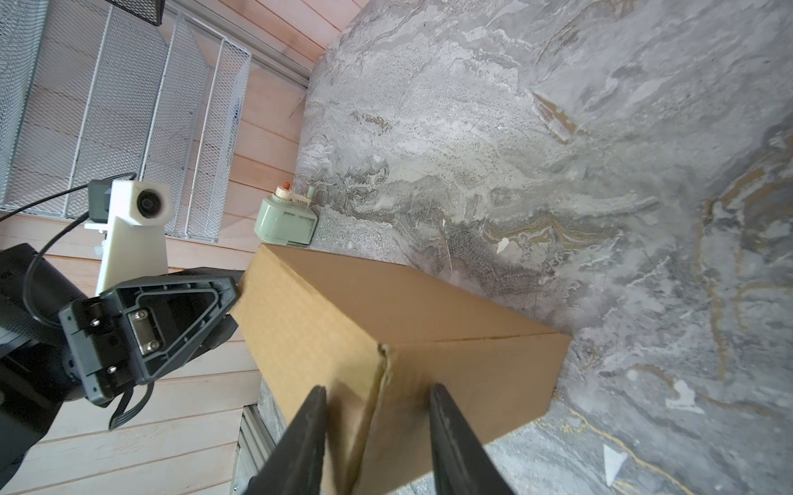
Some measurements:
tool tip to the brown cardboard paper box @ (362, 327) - 23 millimetres
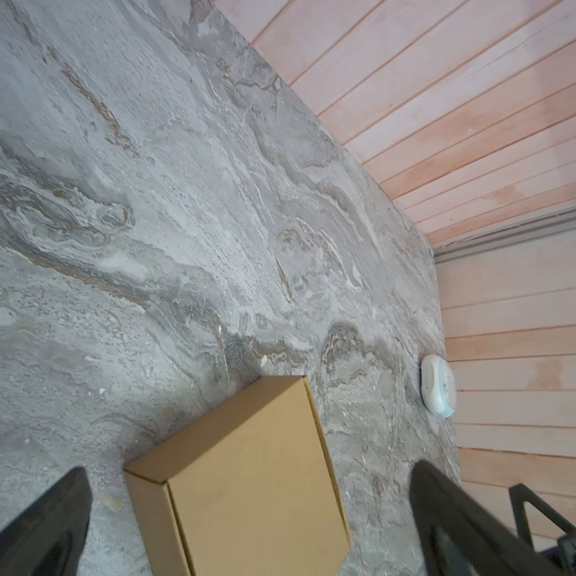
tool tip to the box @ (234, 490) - 138 millimetres
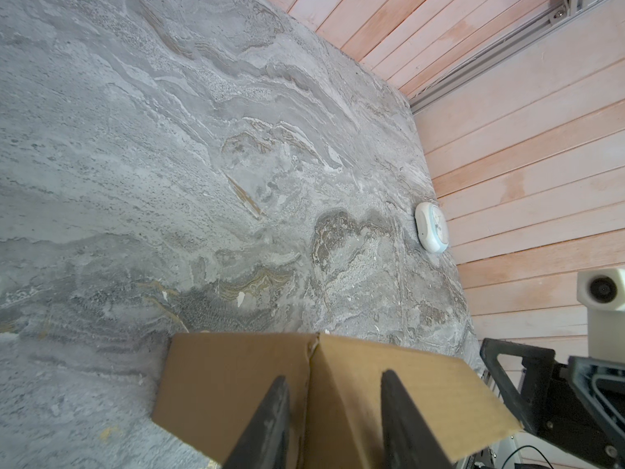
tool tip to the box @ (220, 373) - 81 millimetres
